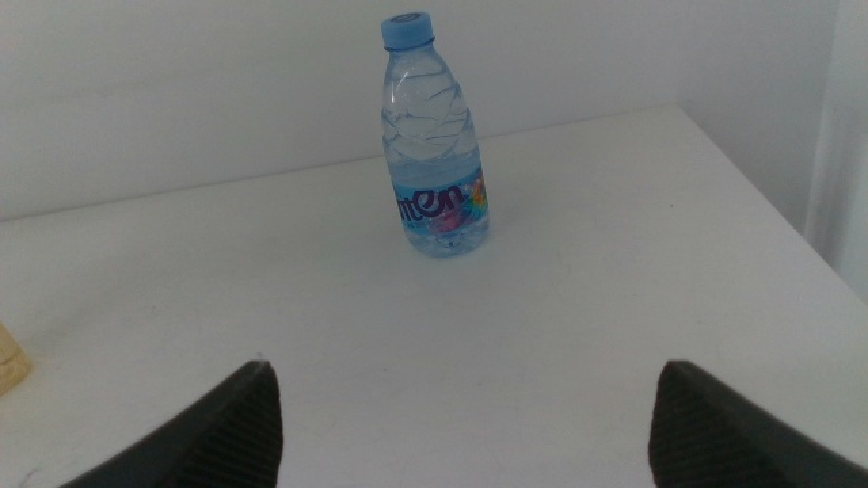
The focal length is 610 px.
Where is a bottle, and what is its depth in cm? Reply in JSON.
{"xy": [429, 136], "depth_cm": 40.7}
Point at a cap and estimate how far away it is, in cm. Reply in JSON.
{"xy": [408, 33], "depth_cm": 37.9}
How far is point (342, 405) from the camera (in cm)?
35.0
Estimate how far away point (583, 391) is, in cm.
32.7
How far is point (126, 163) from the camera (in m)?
0.661
